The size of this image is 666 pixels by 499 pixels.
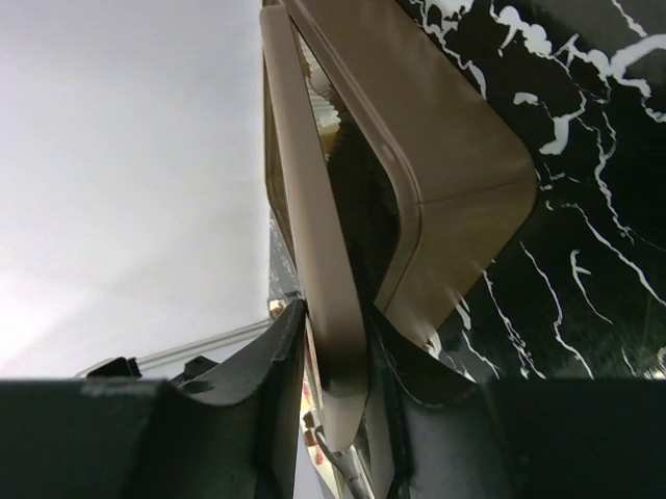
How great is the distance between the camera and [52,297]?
723 mm

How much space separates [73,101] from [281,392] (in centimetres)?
49.5

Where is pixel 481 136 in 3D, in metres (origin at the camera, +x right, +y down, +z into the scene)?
(0.056, -0.045, 0.157)

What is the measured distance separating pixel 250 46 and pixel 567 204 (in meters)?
0.427

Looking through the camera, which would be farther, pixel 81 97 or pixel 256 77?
pixel 256 77

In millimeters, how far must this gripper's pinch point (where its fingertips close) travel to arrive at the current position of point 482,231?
67

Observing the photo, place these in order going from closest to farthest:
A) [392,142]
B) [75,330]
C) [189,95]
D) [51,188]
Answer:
[392,142]
[189,95]
[51,188]
[75,330]

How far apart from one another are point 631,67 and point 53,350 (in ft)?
3.526

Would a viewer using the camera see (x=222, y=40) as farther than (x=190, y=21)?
Yes

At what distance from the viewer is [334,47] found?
0.178 metres

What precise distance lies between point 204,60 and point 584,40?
16.99 inches

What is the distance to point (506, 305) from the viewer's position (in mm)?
191

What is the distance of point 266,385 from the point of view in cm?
7.4

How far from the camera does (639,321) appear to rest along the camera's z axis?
132 mm

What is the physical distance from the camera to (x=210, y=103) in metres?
0.509

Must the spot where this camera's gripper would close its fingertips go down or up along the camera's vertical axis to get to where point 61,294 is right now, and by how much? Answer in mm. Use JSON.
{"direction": "down", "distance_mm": 54}

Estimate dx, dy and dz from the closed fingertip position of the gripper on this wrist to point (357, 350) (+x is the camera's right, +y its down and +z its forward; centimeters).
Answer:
(0.7, 0.7, -3.8)

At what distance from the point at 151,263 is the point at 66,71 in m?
0.393

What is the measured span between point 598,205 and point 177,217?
63.9 cm

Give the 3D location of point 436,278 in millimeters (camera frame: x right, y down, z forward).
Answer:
(44, 11, 180)

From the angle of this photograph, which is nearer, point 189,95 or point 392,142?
point 392,142

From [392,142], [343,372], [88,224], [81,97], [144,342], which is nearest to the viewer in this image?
[343,372]

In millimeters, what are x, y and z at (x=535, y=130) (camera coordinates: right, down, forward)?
(74, -46, 152)

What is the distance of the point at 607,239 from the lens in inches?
5.33

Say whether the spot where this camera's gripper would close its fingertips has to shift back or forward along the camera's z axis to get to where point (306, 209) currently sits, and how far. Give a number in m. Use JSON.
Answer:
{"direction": "back", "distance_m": 0.018}

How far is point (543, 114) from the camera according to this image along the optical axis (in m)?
0.147

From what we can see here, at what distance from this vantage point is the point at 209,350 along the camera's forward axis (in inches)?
44.19
